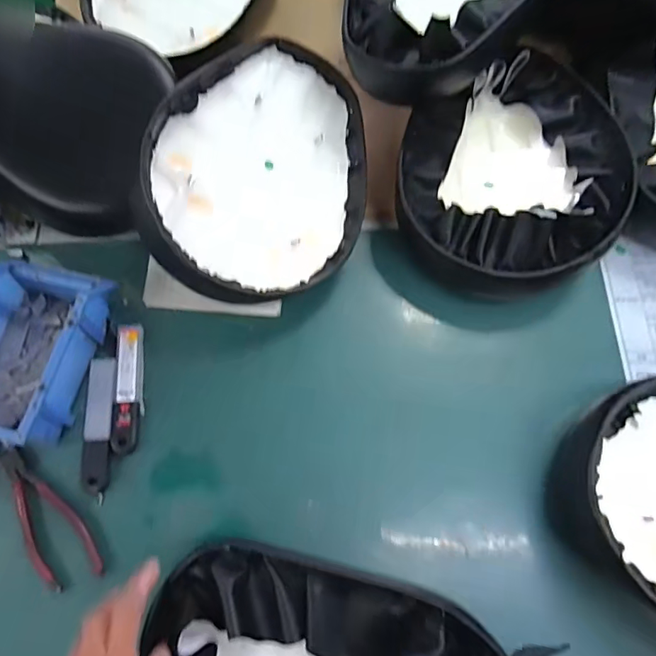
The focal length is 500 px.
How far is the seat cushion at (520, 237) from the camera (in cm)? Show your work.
Edge pixels: (513, 49), (513, 296)
True size across the line of sight ≈ 25.9 cm
Size in the image = 296 − 49 = 247 px
Depth = focal length × true size ÷ size in the image = 500 × 25.9 ÷ 247 = 52.4 cm
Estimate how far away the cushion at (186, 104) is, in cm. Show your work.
Edge pixels: (249, 41), (249, 305)
True size across the line of sight ≈ 26.3 cm
Size in the image = 305 − 41 = 264 px
Depth = focal length × true size ÷ size in the image = 500 × 26.3 ÷ 264 = 49.8 cm
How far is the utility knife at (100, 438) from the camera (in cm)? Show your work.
Edge pixels: (101, 357), (94, 497)
True size across the line of sight ≈ 13.6 cm
Size in the image = √((101 − 94)² + (497 − 357)²) = 140 px
Depth = focal length × true size ÷ size in the image = 500 × 13.6 ÷ 140 = 48.6 cm
